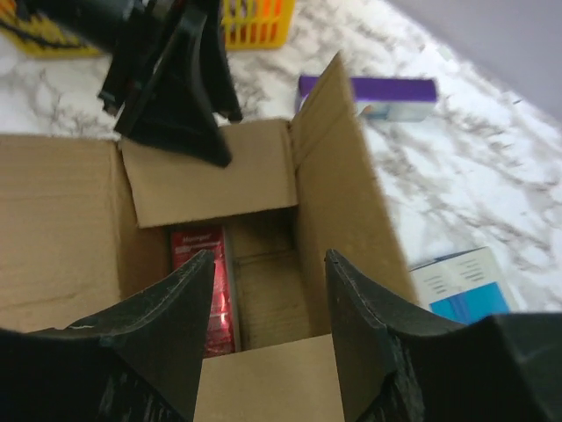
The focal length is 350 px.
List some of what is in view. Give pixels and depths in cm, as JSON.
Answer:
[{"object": "blue-and-white box", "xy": [461, 287], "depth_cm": 39.7}, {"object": "red packet", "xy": [220, 308], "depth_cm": 34.2}]

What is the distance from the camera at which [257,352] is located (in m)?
0.217

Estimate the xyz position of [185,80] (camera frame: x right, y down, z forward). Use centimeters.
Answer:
(-5.8, -7.9, 20.5)

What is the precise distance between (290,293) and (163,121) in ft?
0.800

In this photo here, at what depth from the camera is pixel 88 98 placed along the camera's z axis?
19.00 inches

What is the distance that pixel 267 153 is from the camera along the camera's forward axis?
28.7 cm

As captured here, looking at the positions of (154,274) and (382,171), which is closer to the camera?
(154,274)

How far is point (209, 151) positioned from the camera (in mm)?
261

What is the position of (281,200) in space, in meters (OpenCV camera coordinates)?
(-0.002, -0.010, 0.289)

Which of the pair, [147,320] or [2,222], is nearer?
[147,320]

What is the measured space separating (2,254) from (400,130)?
47.0 centimetres

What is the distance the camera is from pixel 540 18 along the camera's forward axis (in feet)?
1.478

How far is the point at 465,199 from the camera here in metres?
0.468

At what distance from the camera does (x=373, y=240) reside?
7.94 inches

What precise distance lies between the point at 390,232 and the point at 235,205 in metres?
0.137

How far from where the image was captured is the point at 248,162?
0.284 m

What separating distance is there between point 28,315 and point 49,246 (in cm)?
4.4

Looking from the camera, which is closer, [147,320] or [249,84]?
[147,320]
